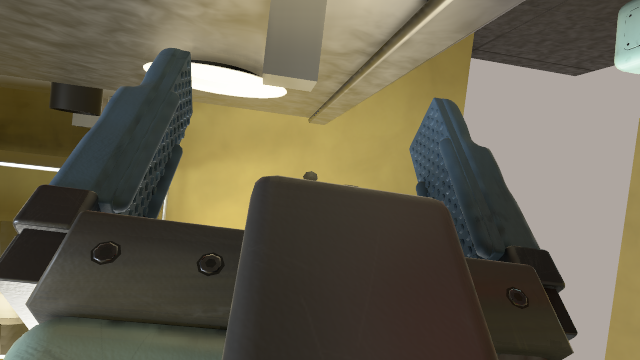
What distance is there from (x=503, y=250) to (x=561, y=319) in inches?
0.78

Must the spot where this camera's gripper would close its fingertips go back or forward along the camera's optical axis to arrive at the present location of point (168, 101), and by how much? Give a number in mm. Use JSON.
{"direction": "back", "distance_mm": 39}

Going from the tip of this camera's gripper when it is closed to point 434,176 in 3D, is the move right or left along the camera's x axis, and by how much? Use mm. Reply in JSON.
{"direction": "right", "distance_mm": 46}

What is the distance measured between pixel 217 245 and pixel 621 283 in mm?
3799

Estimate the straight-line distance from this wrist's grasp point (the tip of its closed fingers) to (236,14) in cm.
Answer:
38.8

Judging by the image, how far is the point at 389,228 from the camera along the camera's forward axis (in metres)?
0.053

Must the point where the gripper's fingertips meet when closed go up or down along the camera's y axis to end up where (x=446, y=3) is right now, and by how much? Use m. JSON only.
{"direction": "up", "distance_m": 0.132}

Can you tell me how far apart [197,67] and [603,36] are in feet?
9.372

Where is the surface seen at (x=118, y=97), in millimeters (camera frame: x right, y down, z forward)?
(-59, -24, 110)

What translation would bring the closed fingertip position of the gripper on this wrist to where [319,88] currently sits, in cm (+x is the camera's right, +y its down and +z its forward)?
(0.2, -17.9, 71.3)

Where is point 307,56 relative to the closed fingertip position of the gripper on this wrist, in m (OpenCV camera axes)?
(-0.005, -0.059, 0.120)

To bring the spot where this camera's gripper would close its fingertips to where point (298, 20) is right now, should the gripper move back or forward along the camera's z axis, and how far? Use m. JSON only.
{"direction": "forward", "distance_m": 0.117}

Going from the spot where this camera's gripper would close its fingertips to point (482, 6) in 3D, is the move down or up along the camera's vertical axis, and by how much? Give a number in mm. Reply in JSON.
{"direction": "up", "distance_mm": 128}

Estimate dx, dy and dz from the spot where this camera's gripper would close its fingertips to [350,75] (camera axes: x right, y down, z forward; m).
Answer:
(0.062, -0.168, 0.563)

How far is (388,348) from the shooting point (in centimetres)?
4.1

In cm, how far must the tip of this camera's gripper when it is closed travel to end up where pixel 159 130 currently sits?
6.6

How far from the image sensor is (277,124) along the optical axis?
244.9 centimetres

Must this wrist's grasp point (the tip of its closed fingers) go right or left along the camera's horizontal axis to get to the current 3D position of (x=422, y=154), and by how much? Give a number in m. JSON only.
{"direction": "right", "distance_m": 0.046}

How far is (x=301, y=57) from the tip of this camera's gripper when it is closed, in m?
0.133

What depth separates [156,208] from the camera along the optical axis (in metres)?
0.115
